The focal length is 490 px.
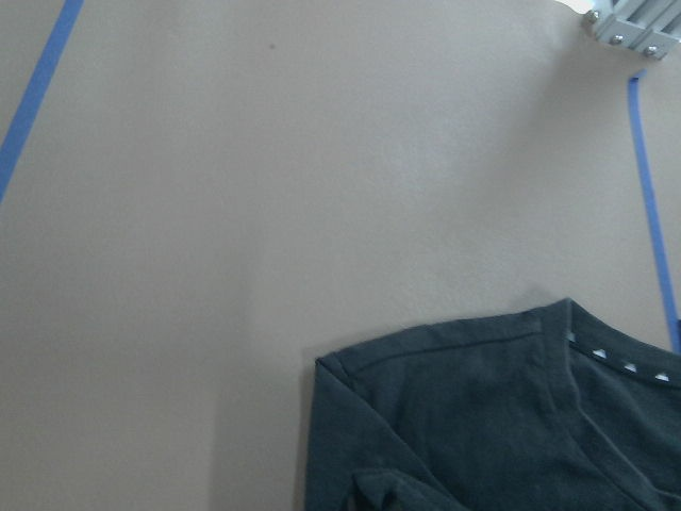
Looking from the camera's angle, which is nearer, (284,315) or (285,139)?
(284,315)

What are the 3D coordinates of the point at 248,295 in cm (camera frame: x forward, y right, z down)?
(25.8, -4.8, 1.9)

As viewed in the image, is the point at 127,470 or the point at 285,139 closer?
the point at 127,470

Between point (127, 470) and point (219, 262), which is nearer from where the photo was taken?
point (127, 470)

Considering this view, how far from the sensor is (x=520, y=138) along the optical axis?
13.47 inches

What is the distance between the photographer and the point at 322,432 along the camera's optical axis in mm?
237

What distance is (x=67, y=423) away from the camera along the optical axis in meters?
0.217

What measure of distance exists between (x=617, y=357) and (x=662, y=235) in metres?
0.104

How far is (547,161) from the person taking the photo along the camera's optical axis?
340 mm

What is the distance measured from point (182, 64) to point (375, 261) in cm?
16.7

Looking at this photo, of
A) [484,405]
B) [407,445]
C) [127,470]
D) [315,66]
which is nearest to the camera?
[127,470]

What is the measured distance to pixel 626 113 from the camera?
377mm

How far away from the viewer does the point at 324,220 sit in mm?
284

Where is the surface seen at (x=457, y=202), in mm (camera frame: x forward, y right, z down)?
(310, 73, -35)

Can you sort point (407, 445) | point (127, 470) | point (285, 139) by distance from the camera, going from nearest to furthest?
point (127, 470), point (407, 445), point (285, 139)

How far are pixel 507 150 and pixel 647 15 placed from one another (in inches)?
6.51

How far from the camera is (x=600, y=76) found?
1.264 feet

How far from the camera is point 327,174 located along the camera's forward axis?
0.296m

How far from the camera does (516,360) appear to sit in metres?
0.272

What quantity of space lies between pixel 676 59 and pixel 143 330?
18.24 inches

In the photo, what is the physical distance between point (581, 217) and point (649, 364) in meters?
0.100

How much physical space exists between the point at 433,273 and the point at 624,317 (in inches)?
5.01

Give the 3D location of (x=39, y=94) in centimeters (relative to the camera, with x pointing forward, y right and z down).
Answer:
(27.1, -16.6, -9.0)
